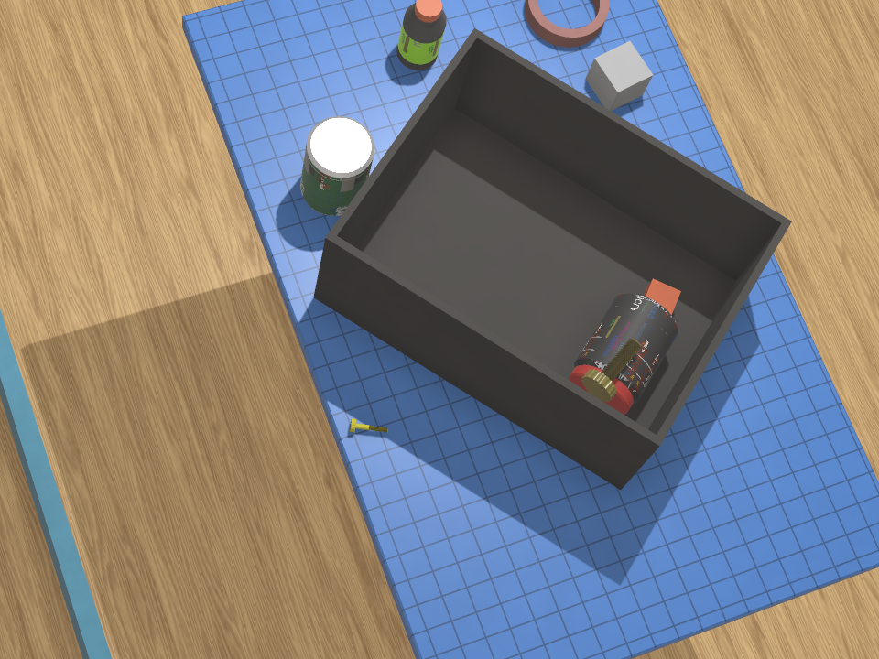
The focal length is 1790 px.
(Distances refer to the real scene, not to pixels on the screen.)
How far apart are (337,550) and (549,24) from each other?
35.30 inches

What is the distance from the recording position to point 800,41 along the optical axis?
9.990 feet

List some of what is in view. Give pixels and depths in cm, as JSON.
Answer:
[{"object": "can", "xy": [335, 164], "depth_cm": 193.1}, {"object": "bolt", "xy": [612, 370], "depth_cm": 190.5}]

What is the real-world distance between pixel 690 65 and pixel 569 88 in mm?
1117

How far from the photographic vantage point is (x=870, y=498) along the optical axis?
2.001 meters

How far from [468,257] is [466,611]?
0.404 metres

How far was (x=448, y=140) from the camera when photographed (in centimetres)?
207.9

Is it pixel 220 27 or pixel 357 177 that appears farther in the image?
pixel 220 27

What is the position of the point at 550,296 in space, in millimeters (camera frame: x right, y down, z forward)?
(126, -38, 2029)

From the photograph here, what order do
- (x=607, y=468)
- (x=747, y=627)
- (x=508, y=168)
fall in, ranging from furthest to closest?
(x=747, y=627) > (x=508, y=168) > (x=607, y=468)

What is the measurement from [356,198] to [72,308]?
975mm

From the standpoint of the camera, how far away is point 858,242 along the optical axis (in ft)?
9.603

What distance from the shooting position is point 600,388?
189.3 centimetres

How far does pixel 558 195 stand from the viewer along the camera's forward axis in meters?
2.074

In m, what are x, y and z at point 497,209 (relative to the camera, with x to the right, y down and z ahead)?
(0.067, -0.138, 2.057)

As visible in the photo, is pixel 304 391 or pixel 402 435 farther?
pixel 304 391

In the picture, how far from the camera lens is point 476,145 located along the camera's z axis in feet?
6.831

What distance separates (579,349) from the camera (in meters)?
2.011
